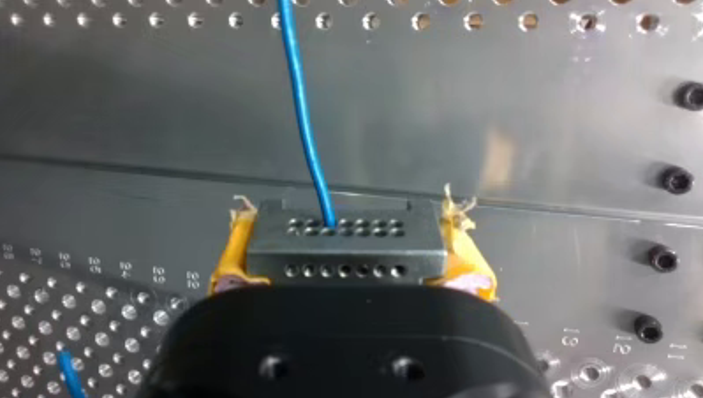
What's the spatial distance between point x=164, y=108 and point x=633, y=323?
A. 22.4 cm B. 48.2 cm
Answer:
A. 22.4 cm
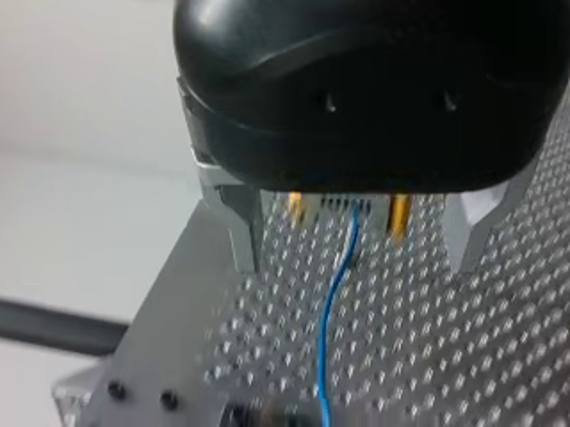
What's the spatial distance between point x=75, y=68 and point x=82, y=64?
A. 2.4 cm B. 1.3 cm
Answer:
A. 2.4 cm
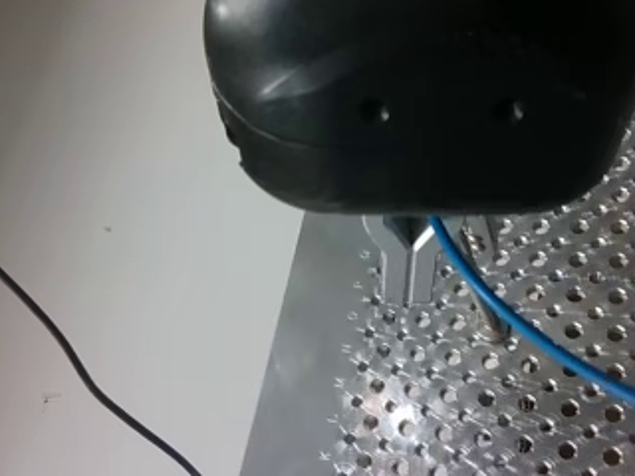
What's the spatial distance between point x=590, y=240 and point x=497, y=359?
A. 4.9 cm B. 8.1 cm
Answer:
B. 8.1 cm
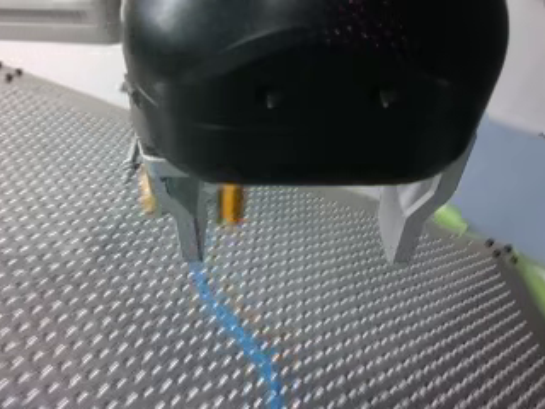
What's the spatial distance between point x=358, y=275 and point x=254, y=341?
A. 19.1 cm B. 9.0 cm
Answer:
A. 19.1 cm
